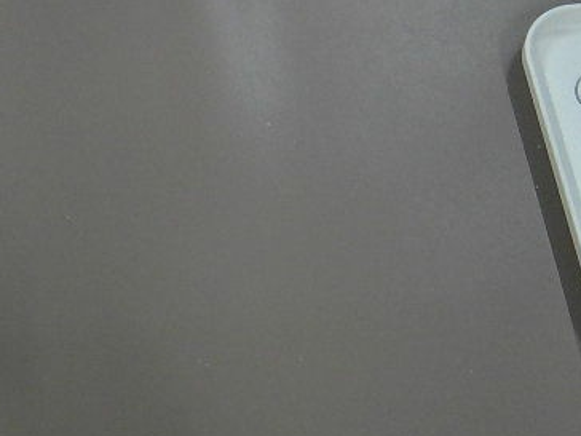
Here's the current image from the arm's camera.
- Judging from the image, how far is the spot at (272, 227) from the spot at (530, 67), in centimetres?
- Approximately 17.2 cm.
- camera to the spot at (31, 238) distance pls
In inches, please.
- 14.7 in.
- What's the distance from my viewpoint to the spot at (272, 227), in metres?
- I'd say 0.392 m.
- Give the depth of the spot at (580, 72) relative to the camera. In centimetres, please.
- I'd estimate 44.8 cm.
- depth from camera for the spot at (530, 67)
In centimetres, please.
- About 43.4 cm from the camera.
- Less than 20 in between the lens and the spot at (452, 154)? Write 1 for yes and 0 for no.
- 1
